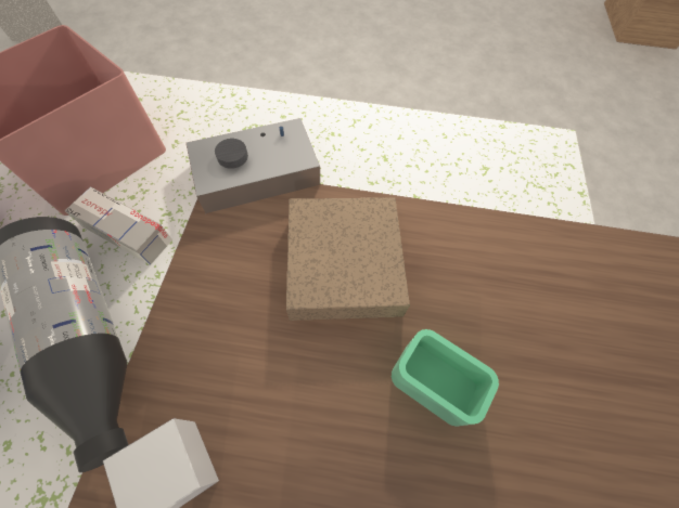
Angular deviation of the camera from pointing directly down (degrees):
27 deg
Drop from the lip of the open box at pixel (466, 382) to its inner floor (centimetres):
3.5 cm
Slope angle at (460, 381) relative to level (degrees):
1 deg
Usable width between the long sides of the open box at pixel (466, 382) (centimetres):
3.5 cm
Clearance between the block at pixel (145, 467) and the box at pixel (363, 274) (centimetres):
10.8 cm
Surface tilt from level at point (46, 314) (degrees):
9 deg
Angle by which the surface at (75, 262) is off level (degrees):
62 deg
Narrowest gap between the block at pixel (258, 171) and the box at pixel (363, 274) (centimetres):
3.1 cm
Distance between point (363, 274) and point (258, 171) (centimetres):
15.2 cm
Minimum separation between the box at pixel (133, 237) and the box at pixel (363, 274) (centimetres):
11.7 cm
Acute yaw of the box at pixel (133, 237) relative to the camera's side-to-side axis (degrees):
28 deg
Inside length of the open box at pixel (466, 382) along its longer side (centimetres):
6.1 cm
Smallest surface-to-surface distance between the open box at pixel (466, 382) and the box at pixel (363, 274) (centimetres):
2.4 cm
